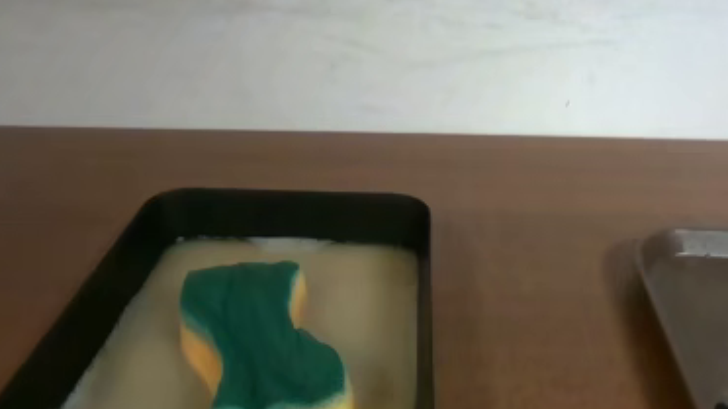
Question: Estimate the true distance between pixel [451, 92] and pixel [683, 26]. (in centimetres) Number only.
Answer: 21.5

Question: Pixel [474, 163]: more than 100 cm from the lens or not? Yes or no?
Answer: no

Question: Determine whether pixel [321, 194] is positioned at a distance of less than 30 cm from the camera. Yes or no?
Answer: no

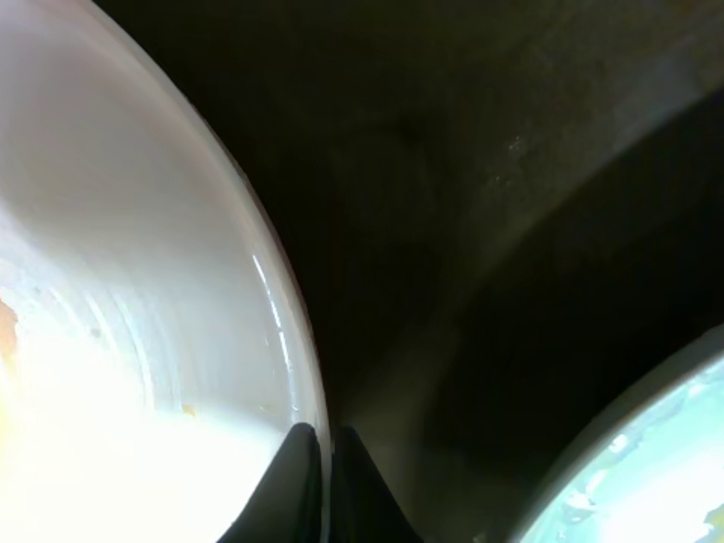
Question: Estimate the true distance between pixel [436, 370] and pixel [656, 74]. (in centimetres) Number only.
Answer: 6.1

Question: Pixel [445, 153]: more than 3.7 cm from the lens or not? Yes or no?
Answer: yes

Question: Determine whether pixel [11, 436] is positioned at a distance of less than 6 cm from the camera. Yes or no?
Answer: no

